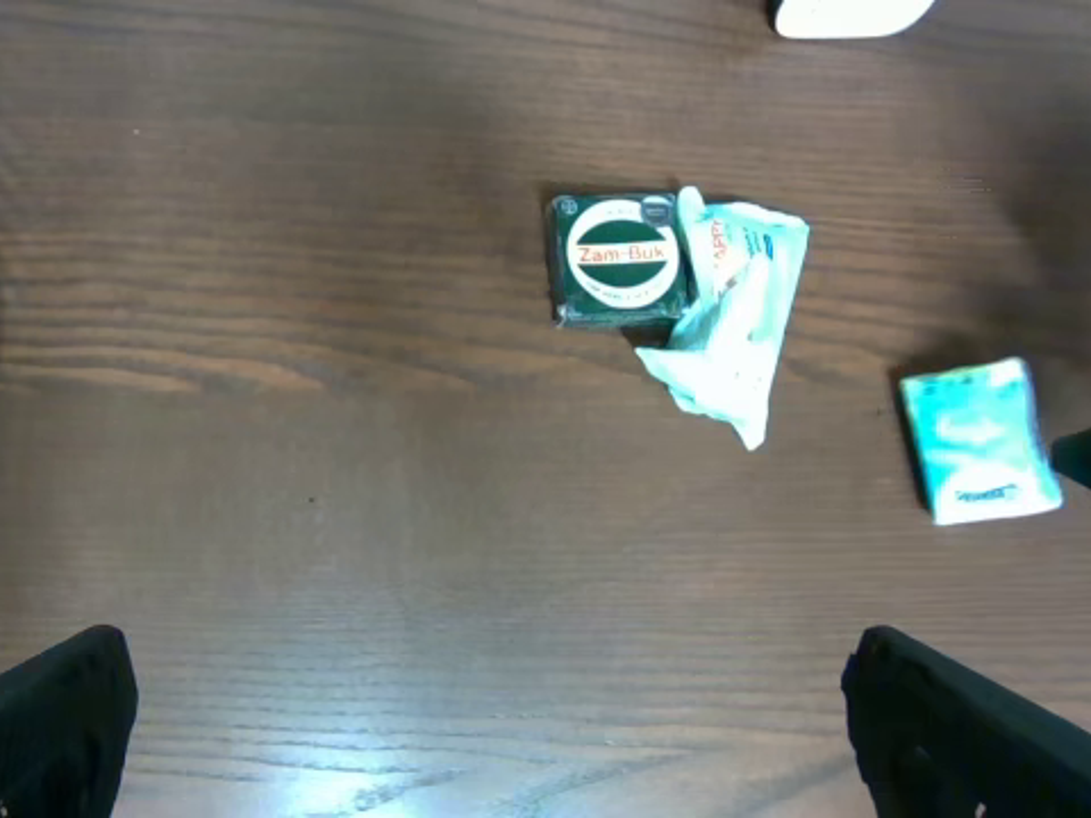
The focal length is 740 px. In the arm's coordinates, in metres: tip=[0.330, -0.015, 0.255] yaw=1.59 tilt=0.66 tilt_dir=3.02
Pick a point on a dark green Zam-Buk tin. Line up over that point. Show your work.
Dark green Zam-Buk tin: pixel (621, 273)
Where the gripper would land: (419, 586)
Gap right in the image ≈ 0.094 m
Gap up in the image ≈ 0.150 m
Image right, in the arm's axes = (cos(yaw), sin(yaw)) = (cos(1.59), sin(1.59)) = (-0.019, 1.000)
Image up, in the arm's axes = (-sin(yaw), cos(yaw)) = (-1.000, -0.019)
Move = gap right · image right + gap up · image up = 0.094 · (-0.019, 1.000) + 0.150 · (-1.000, -0.019) = (-0.152, 0.091) m
Target = tip + move = (0.330, -0.015) + (-0.152, 0.091) = (0.178, 0.076) m
Length of the move = √((-0.152)² + 0.091²) = 0.177 m
Lined up already (within 0.02 m)? 0.177 ≥ 0.02, so no
